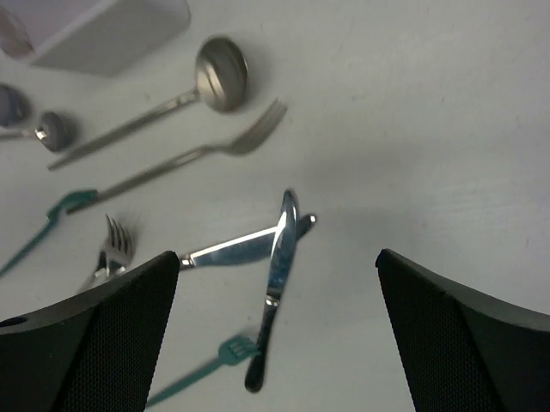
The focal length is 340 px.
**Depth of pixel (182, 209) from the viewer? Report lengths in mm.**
~277mm

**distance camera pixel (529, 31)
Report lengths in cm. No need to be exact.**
~19cm

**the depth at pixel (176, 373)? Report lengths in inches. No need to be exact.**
~13in

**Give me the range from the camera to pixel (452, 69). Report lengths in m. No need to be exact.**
~0.21m

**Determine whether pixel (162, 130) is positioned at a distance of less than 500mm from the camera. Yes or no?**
yes

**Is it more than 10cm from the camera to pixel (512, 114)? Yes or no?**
yes

